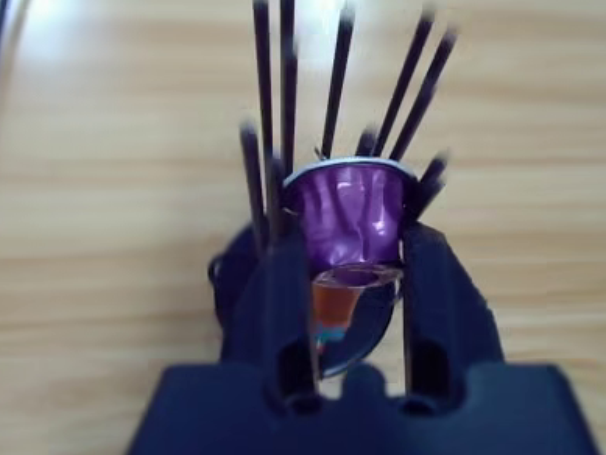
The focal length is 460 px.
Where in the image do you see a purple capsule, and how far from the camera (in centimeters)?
(348, 223), 11.4 centimeters

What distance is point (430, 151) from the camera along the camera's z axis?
0.33m

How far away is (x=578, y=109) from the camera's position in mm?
345

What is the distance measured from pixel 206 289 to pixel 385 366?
0.12 metres

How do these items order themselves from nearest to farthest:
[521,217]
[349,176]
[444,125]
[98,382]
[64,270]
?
[349,176], [98,382], [64,270], [521,217], [444,125]

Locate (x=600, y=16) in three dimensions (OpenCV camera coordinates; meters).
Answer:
(0.254, -0.182, 0.378)

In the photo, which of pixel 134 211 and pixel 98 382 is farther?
pixel 134 211

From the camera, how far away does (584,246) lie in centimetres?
30.7

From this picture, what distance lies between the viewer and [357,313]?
11.08 inches

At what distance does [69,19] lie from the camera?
0.35 m

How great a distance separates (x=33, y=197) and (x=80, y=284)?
0.210 feet

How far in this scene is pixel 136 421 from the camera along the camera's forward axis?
265 millimetres

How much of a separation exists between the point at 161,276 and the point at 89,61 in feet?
0.53

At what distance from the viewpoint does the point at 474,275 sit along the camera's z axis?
0.30 meters

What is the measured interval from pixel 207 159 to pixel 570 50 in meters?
0.30

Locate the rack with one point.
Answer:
[335, 81]

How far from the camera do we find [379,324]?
0.920 feet

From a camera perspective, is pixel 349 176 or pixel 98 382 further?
pixel 98 382

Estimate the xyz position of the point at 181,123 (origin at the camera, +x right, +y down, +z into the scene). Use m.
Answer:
(-0.080, -0.069, 0.328)
